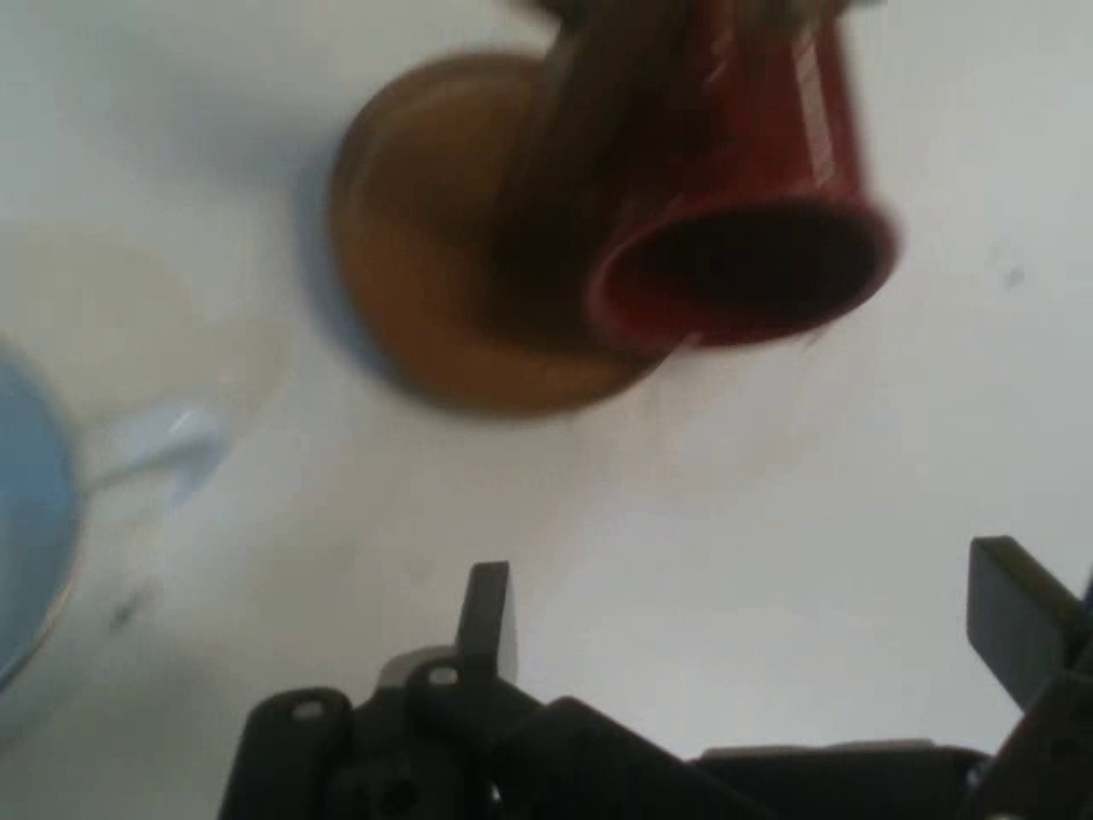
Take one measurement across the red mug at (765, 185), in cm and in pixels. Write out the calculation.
True size ≈ 7.9 cm
Edges: (606, 163), (870, 201)
Size in the image = √((870 − 606)² + (201 − 163)²) = 267 px
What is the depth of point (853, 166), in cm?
30.9
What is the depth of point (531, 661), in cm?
36.2
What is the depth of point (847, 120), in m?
0.318
